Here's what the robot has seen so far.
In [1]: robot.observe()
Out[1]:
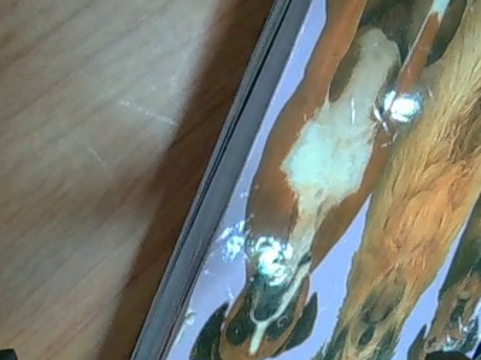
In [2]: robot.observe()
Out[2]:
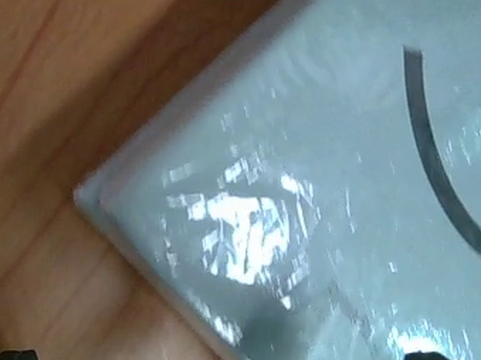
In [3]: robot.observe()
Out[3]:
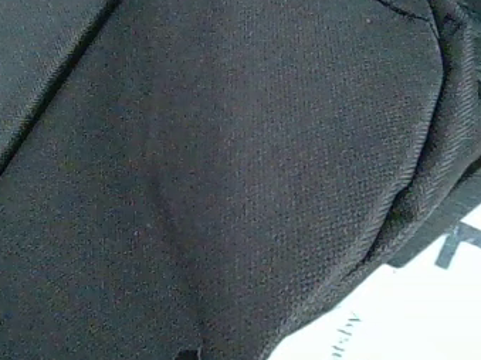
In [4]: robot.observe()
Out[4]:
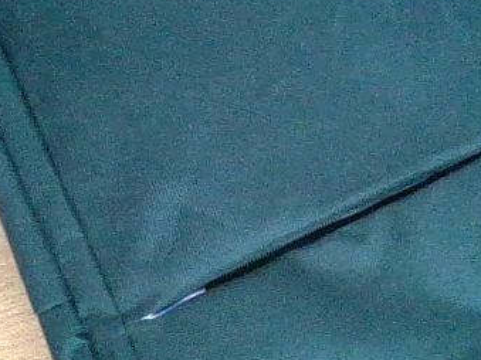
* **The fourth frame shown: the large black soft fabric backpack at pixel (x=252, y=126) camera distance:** 10.4 in
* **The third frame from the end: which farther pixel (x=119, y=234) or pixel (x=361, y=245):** pixel (x=361, y=245)
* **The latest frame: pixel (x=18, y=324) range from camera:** 11.9 in
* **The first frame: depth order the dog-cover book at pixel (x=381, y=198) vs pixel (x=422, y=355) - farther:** pixel (x=422, y=355)
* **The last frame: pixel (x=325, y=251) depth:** 10.9 in
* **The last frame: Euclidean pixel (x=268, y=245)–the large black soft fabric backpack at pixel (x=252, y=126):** 2.2 in
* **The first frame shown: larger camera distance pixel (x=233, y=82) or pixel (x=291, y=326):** pixel (x=291, y=326)
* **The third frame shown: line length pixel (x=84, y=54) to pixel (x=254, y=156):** 3.3 in
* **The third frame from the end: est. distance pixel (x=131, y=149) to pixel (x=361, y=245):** 2.0 in
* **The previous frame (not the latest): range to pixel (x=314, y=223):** 3.5 in
